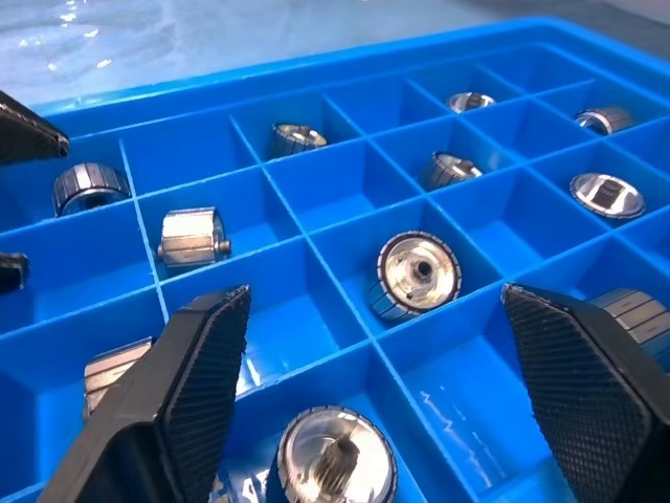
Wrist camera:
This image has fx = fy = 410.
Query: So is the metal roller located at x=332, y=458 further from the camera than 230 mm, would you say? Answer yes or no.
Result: no
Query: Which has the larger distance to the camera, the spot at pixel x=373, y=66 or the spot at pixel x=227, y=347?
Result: Looks like the spot at pixel x=373, y=66.
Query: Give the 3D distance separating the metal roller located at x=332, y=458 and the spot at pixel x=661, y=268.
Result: I get 132 mm.
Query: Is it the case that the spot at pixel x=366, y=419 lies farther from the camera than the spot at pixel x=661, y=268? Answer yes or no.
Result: no
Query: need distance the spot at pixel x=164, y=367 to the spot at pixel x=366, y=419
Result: ~68 mm
